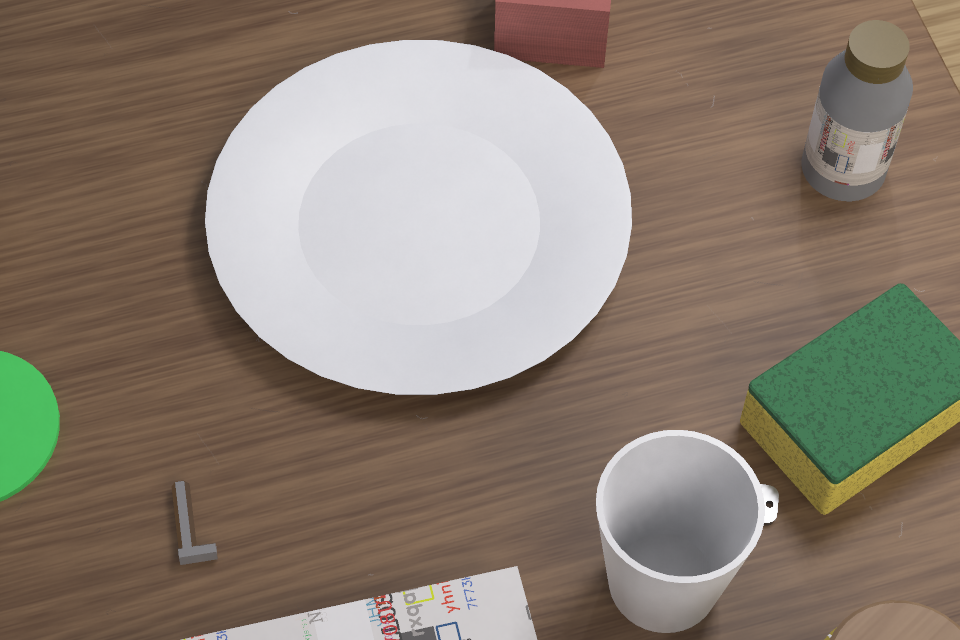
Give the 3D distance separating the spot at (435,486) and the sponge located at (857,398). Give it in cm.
20.9
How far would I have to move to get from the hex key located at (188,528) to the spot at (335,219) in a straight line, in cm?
19.1
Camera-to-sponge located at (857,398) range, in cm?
97.6
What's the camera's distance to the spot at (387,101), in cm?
110.3
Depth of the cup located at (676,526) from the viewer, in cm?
97.2
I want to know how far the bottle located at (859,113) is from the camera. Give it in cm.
102.0
